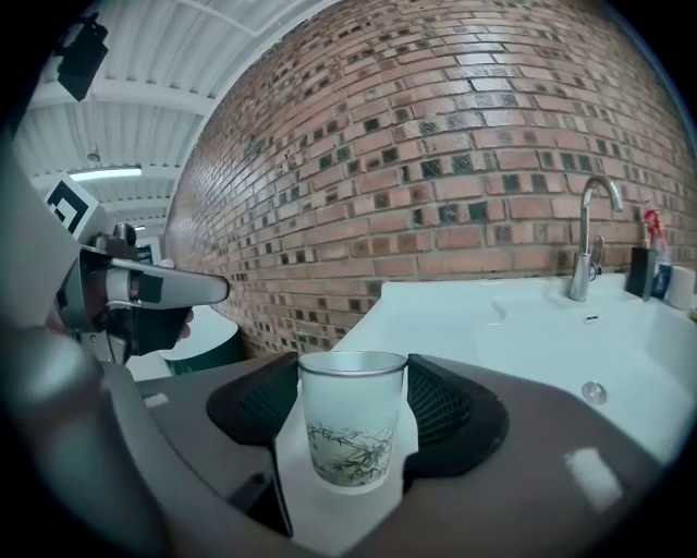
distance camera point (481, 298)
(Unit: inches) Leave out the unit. 12.4
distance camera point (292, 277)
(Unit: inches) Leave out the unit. 25.8
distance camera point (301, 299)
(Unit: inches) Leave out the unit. 25.8
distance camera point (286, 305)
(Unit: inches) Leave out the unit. 28.0
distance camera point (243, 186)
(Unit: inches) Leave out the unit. 28.5
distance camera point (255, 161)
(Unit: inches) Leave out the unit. 25.5
